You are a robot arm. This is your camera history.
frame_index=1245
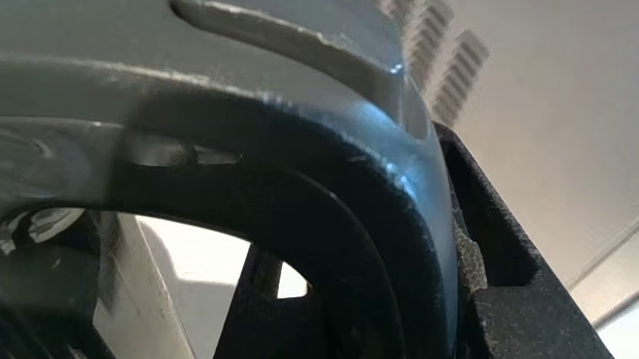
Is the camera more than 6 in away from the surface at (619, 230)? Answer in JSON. {"estimate": true}
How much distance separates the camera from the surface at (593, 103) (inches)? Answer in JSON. {"estimate_in": 9.0}
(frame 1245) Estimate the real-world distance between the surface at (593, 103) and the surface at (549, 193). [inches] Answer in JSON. {"estimate_in": 2.3}
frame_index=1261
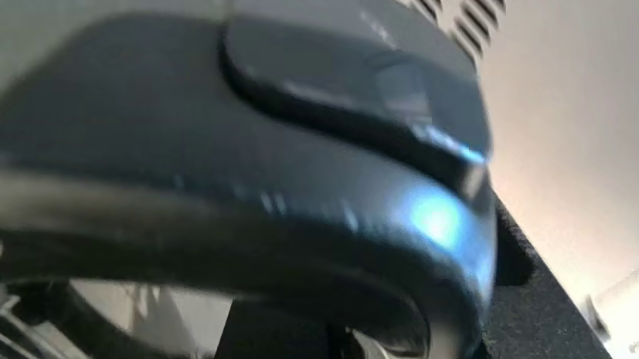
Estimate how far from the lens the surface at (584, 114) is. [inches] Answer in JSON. {"estimate_in": 8.2}
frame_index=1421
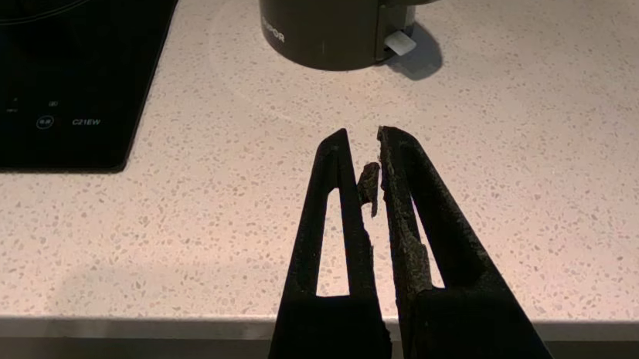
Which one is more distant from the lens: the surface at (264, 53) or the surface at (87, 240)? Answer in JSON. {"estimate": "surface at (264, 53)"}
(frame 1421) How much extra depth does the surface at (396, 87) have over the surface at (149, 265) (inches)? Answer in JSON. {"estimate_in": 2.8}
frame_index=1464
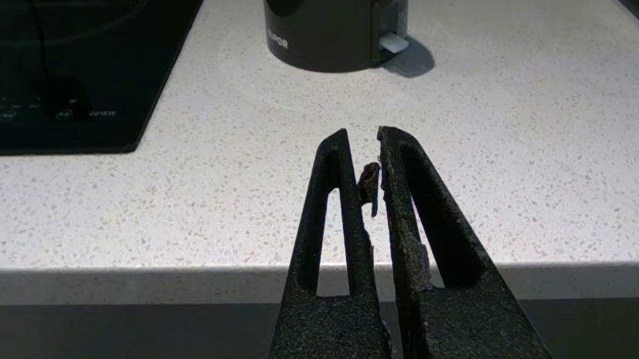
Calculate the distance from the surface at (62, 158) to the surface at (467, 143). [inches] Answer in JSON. {"estimate_in": 10.9}
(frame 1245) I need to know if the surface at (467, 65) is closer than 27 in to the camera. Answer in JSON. {"estimate": true}
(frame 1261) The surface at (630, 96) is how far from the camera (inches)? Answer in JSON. {"estimate_in": 7.3}
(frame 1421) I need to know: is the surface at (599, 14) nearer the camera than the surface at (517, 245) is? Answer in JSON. {"estimate": false}
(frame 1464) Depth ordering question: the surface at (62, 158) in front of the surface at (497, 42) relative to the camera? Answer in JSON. {"estimate": true}
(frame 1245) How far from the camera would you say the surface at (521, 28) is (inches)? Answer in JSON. {"estimate_in": 10.1}
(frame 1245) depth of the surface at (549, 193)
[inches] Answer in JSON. {"estimate_in": 10.6}
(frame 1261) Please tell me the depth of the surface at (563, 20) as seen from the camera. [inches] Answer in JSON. {"estimate_in": 8.0}
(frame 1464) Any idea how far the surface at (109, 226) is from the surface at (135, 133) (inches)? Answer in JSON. {"estimate_in": 3.2}
